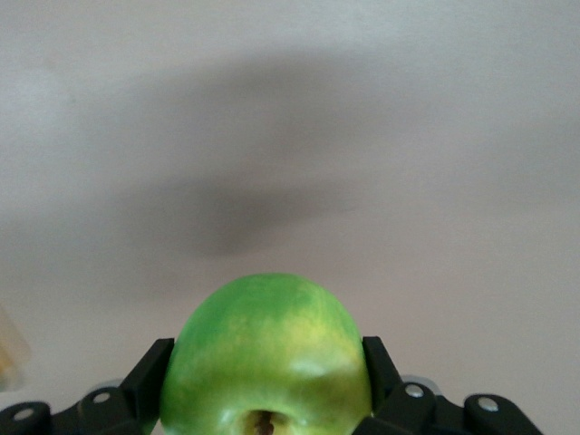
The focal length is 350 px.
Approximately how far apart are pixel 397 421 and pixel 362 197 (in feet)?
0.91

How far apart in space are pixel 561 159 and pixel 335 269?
9.51 inches

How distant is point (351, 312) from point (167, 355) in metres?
0.31

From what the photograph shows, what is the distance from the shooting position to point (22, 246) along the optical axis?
1.348ft

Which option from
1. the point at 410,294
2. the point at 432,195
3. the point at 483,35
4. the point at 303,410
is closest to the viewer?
the point at 303,410

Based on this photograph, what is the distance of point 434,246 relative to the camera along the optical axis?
14.66 inches

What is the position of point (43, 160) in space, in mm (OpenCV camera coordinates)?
(-259, -60, 361)

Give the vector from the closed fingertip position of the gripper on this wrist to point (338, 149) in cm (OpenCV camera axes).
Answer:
(5.5, -12.6, 17.2)

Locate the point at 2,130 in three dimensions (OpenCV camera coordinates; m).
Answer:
(-0.292, -0.089, 0.350)

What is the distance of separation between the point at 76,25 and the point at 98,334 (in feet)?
1.21

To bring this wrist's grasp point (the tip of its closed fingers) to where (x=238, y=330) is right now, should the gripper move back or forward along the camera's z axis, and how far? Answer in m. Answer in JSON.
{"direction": "back", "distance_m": 0.047}

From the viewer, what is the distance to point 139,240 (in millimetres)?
395

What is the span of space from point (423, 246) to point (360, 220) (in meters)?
0.07

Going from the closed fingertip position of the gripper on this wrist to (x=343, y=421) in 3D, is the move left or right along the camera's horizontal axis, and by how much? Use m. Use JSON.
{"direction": "right", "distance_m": 0.028}

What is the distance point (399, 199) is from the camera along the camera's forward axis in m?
0.35

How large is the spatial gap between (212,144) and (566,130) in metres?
0.33

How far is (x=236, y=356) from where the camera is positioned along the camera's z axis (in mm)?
113

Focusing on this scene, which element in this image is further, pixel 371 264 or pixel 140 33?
pixel 371 264

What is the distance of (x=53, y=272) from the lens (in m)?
0.42

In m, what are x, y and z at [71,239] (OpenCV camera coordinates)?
(-0.255, 0.024, 0.401)

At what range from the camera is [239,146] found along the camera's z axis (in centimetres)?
34.1

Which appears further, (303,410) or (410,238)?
(410,238)

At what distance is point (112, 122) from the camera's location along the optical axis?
1.110 feet

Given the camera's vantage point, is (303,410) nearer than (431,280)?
Yes

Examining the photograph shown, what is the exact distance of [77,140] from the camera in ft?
1.14

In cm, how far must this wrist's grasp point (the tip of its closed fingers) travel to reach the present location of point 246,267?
24.1

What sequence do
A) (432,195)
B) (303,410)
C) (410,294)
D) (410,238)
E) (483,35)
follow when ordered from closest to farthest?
(303,410) < (483,35) < (432,195) < (410,238) < (410,294)
